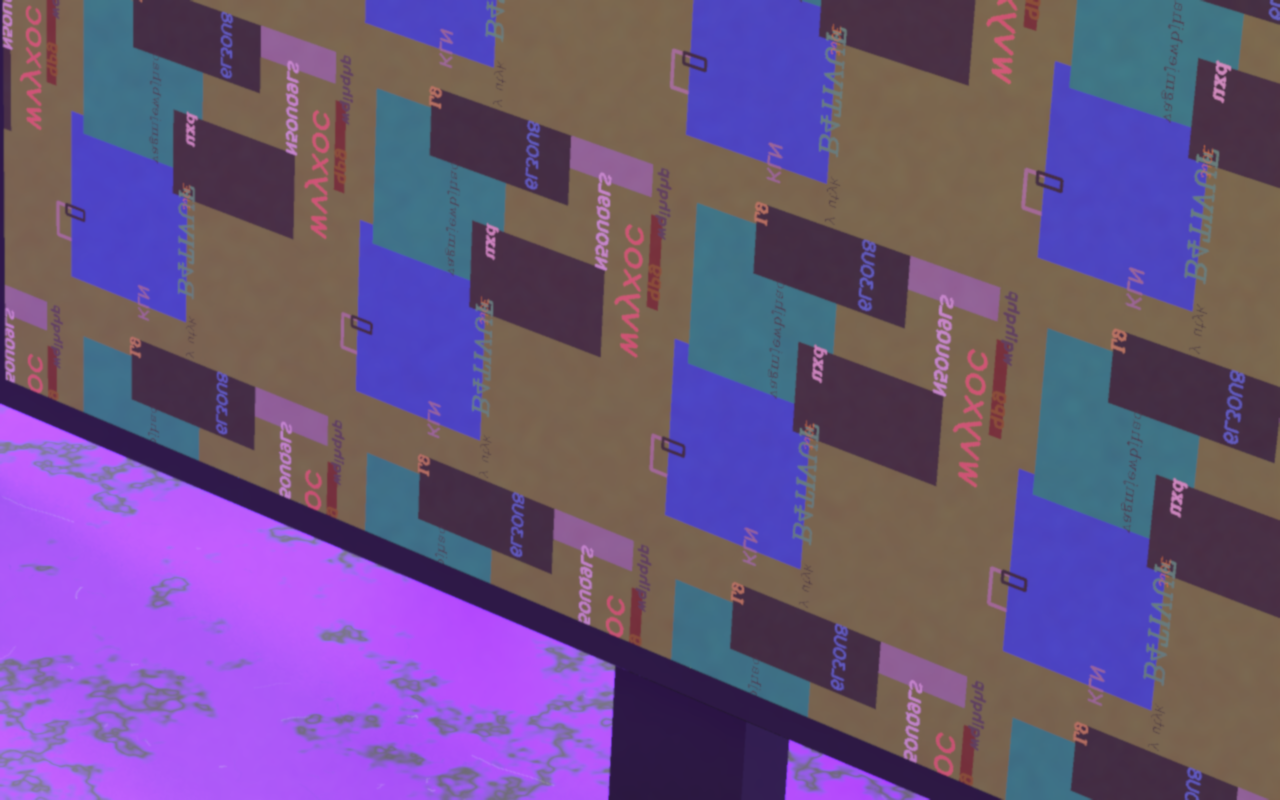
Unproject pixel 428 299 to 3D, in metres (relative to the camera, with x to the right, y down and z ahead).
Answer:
(-0.070, -0.033, 1.676)

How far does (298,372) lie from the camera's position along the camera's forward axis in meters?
1.73

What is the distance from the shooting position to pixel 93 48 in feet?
5.71

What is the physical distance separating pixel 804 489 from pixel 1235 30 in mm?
237

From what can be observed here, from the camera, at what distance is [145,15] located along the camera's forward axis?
67.64 inches

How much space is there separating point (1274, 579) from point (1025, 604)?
0.09 metres

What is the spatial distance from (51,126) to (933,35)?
1.276 ft

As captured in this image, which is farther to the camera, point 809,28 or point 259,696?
point 259,696

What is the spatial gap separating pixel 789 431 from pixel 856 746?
10.6cm

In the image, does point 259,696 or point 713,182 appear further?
point 259,696

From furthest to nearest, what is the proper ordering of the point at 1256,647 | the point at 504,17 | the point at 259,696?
the point at 259,696 → the point at 504,17 → the point at 1256,647

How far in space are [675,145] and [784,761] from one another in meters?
0.23

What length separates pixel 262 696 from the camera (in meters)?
1.95

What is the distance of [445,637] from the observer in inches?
78.75

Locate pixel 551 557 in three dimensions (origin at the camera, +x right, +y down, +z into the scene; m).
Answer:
(-0.029, 0.052, 1.678)

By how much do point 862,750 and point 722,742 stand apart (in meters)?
0.07

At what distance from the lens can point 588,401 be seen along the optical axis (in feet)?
5.39

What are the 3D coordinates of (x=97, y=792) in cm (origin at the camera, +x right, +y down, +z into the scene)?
(-20.0, 14.5, 187.9)

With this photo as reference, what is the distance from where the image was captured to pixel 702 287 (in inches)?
62.89

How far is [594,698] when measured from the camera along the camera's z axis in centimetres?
196.1

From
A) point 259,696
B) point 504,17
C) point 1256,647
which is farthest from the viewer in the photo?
point 259,696

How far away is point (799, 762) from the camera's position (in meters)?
1.92

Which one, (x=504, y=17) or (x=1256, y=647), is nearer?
(x=1256, y=647)
